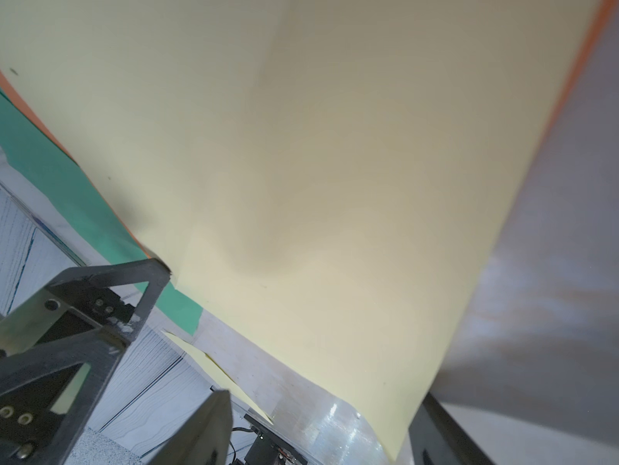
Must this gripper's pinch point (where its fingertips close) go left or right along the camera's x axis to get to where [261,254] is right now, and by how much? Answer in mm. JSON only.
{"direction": "left", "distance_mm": 23}

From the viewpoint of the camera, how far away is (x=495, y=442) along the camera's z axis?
0.277 feet

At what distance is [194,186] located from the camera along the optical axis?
9.3 centimetres

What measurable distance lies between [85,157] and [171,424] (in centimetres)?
83.3

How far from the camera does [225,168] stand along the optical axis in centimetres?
7.7

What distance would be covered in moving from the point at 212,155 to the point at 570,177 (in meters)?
0.077

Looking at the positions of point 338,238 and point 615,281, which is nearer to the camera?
point 615,281

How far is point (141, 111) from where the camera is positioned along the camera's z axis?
8.1 centimetres

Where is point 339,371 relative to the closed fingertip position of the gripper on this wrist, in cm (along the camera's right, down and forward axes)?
(0.9, 0.9, 3.1)

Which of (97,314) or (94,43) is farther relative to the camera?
(97,314)

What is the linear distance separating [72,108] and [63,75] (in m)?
0.015

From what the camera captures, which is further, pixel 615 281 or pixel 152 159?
pixel 152 159

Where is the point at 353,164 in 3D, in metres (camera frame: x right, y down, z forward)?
(0.009, -0.013, 0.053)

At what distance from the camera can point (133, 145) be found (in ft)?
0.320

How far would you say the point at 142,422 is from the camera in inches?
26.99

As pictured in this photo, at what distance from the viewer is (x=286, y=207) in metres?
0.072

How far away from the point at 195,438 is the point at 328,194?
0.226 ft

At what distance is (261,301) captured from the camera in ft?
0.425

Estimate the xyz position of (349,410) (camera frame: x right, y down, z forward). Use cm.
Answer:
(2.5, 10.3, 15.6)

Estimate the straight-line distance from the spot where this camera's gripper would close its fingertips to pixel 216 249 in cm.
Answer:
7.4

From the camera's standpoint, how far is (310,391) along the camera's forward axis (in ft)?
0.594

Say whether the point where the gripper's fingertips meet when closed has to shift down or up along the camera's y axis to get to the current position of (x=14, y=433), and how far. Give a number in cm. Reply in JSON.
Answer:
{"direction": "down", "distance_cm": 2.8}

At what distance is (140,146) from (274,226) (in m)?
0.056

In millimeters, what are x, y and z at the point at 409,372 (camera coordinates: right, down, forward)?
(36, 46, 88)

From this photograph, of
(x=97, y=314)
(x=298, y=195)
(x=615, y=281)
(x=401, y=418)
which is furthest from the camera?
(x=97, y=314)

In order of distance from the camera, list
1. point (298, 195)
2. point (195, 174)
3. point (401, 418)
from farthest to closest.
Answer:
point (401, 418) → point (195, 174) → point (298, 195)

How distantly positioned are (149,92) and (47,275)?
0.753 m
